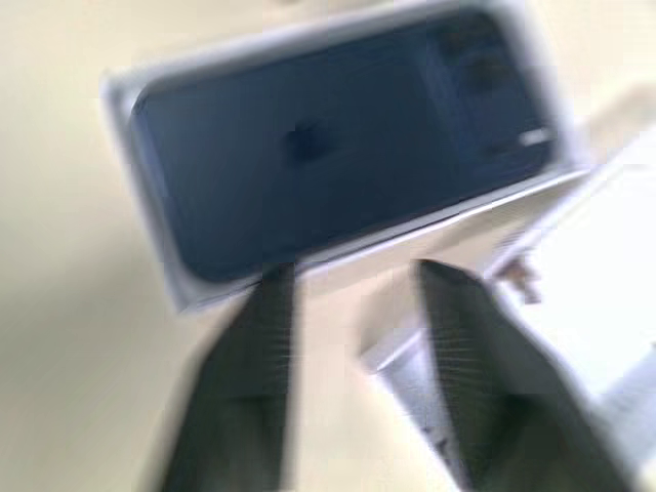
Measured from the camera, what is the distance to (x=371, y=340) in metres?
0.151

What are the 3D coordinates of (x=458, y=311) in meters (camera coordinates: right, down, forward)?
(0.025, 0.012, 0.075)

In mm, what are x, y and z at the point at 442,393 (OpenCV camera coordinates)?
(25, 31, 84)

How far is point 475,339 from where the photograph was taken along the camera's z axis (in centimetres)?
6.9

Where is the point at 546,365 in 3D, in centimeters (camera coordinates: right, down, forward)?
(3.6, 1.9, 6.5)

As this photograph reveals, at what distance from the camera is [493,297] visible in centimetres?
7.9

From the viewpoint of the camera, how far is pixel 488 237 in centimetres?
17.0

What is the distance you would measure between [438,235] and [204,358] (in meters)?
0.118

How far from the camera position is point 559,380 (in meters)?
0.063

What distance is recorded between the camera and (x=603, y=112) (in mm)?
192

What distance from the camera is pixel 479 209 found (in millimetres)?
165

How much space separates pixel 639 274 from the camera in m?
0.186

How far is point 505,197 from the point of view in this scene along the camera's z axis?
16.6cm
